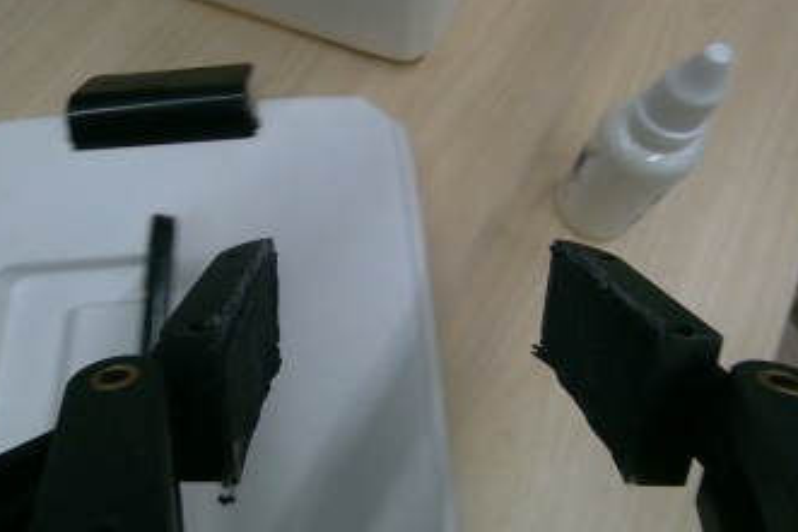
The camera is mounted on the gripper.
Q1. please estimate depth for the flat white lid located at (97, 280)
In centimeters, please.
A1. 17.4 cm from the camera.

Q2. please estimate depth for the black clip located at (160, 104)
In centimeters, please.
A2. 18.6 cm from the camera.

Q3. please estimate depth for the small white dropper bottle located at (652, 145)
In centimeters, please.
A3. 15.1 cm from the camera.

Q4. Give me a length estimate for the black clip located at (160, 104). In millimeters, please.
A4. Around 66 mm long.

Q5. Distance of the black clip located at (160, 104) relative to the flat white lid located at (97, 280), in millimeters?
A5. 65 mm

